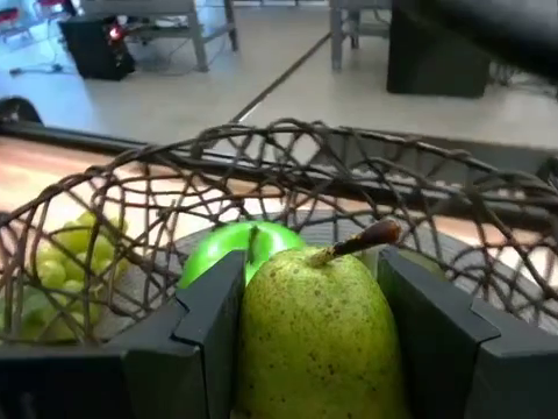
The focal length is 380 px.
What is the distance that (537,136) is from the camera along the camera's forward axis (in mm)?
1858

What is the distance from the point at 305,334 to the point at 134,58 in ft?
12.20

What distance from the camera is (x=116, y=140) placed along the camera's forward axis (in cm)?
46.9

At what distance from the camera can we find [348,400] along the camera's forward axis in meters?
0.08

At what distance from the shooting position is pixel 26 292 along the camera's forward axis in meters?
0.21

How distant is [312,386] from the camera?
0.08 m

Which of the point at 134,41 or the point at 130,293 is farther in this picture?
the point at 134,41

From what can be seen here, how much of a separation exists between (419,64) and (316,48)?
120.5 centimetres

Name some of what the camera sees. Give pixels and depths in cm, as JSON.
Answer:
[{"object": "pear", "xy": [315, 332], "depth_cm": 8.0}]

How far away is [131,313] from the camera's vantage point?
0.24m

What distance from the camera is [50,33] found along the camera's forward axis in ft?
12.65

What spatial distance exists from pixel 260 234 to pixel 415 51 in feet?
7.75

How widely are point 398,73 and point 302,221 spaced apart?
233.3 centimetres

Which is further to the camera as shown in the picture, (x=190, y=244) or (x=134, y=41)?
(x=134, y=41)

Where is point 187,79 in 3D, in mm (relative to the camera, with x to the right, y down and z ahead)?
(-707, -1007, 2938)

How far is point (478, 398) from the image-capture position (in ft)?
0.20

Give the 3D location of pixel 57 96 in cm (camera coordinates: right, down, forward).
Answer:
(-173.3, -88.8, 296.4)

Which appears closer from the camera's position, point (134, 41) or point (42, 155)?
point (42, 155)
